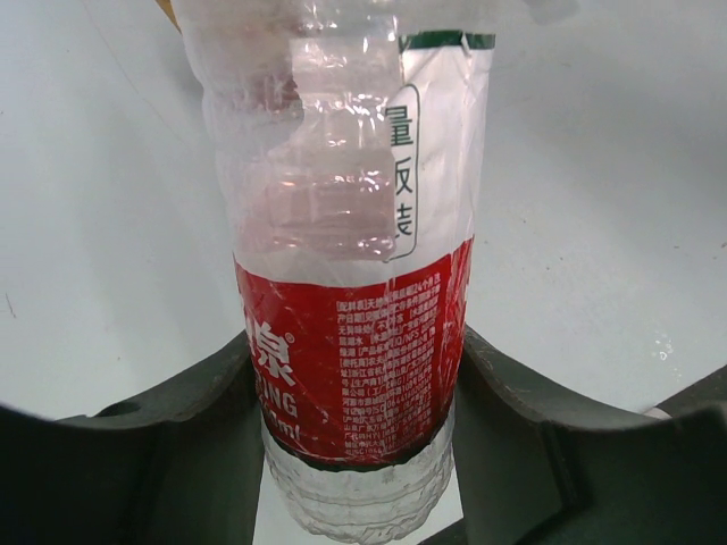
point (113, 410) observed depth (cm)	7.9
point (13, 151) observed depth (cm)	41.2
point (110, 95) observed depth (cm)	39.7
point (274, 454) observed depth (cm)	10.4
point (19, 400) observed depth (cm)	35.6
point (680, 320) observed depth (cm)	26.1
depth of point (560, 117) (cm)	30.0
